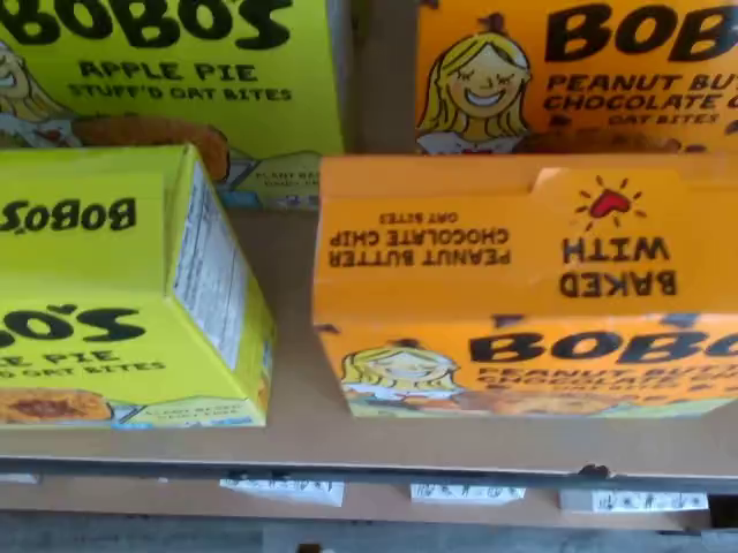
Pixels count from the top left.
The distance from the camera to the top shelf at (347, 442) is twelve inches.
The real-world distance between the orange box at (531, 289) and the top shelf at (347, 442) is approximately six inches.
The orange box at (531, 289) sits seven inches from the camera.
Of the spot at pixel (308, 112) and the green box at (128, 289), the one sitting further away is the spot at pixel (308, 112).
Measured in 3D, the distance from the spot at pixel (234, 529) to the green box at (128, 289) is thirty-five inches.
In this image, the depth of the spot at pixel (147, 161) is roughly seven inches.
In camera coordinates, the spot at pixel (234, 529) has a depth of thirty-nine inches.
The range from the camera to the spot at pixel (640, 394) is ten inches.
